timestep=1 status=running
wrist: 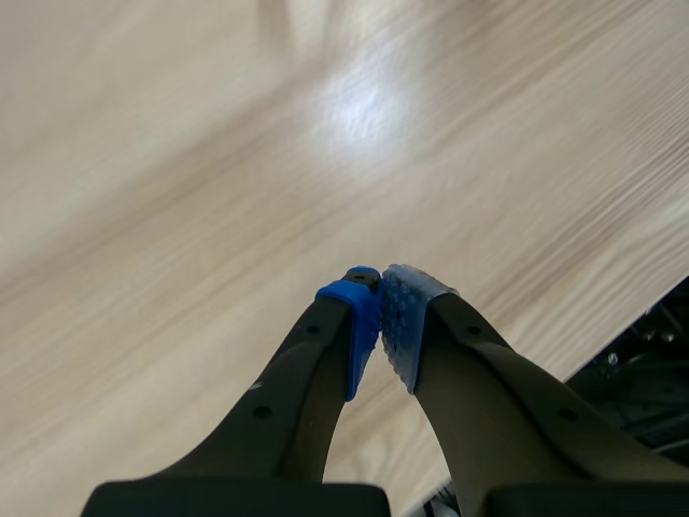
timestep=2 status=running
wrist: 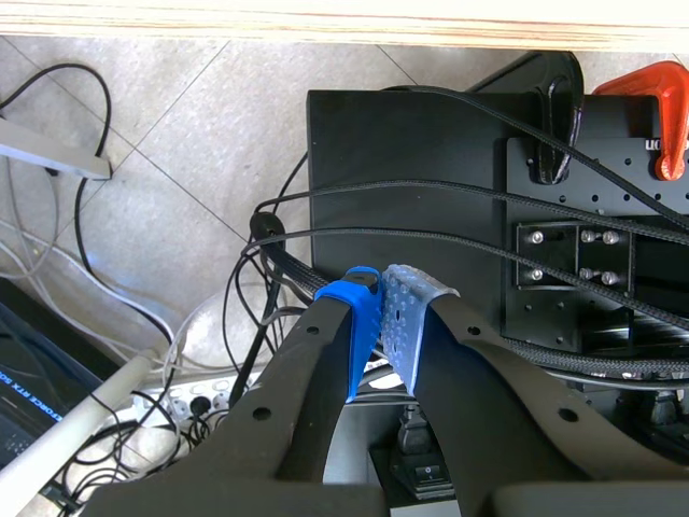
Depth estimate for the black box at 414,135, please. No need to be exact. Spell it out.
Thirty-four centimetres
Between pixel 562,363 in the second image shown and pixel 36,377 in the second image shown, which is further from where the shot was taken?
Pixel 36,377 in the second image shown
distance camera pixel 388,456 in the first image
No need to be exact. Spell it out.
Nineteen centimetres
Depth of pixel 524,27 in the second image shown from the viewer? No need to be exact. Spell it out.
Eleven centimetres
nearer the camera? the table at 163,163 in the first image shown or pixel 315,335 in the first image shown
Pixel 315,335 in the first image shown
